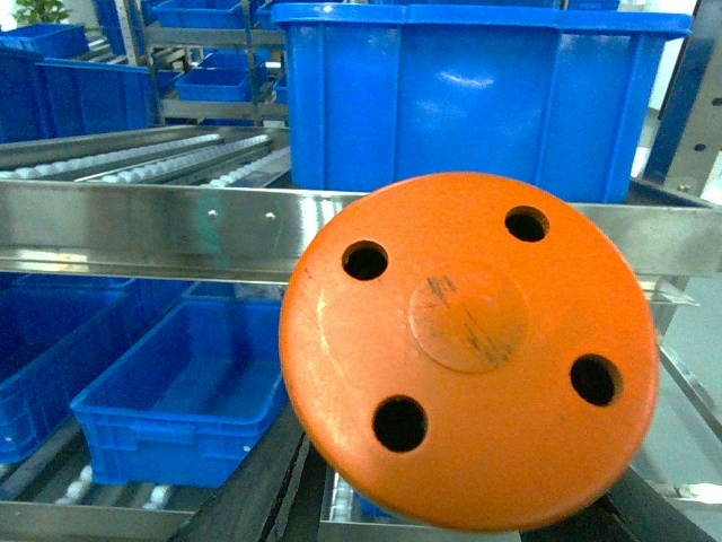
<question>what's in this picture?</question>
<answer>a rounded orange object with dark holes is held close to the camera, in front of metal roller conveyors and blue plastic bins.</answer>
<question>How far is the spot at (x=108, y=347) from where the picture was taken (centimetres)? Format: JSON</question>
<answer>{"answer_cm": 106.0}</answer>
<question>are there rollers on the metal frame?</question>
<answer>yes, there are rows of rollers on it.</answer>
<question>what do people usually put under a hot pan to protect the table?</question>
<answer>a trivet</answer>
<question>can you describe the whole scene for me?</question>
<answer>an orange, rounded object with four dark holes fills much of the foreground, with dark gripper parts below it. behind it is a metal frame with rollers, holding a big blue bin up top and open blue trays lower down. more blue containers sit on racks in the background.</answer>
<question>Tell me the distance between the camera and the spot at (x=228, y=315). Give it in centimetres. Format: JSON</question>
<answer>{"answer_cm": 109.3}</answer>
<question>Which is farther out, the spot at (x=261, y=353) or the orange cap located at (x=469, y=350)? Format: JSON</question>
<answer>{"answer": "spot at (x=261, y=353)"}</answer>
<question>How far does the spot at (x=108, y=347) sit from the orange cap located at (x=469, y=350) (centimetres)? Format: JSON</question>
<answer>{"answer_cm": 117.7}</answer>
